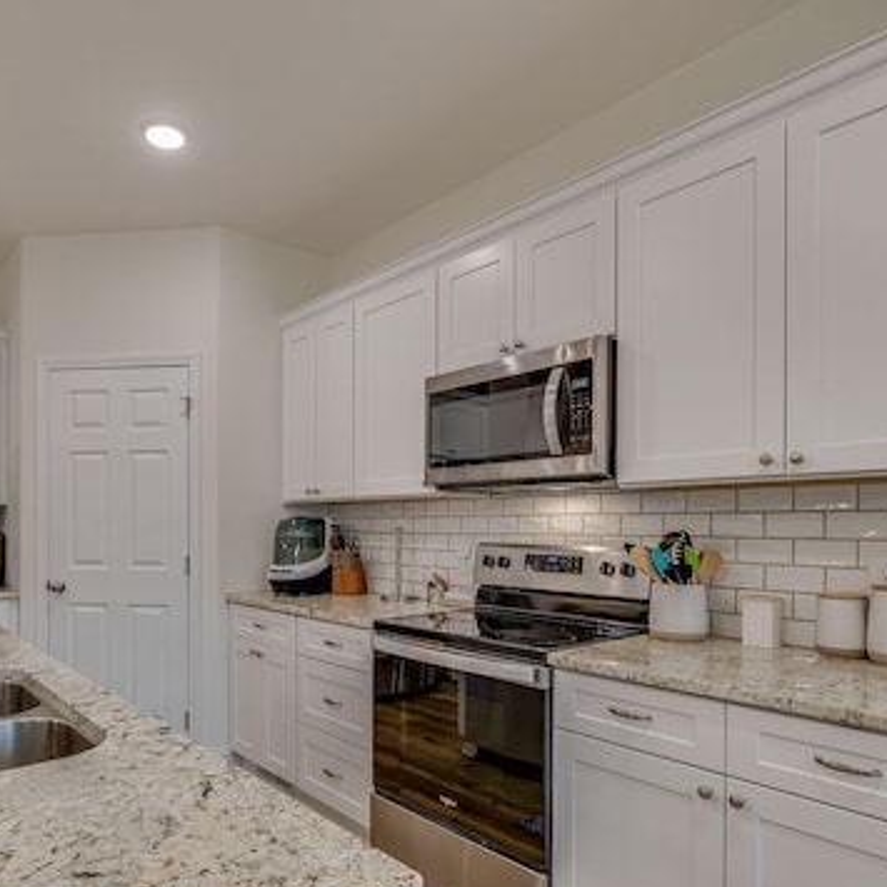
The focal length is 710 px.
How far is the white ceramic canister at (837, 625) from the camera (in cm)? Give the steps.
Edge pixels: (841, 591), (841, 657)
Physical size ~ 16.5 cm
Apparent size = 657 - 591 = 66 px
Depth = focal length * physical size / apparent size = 710 * 16.5 / 66 = 177.5 cm
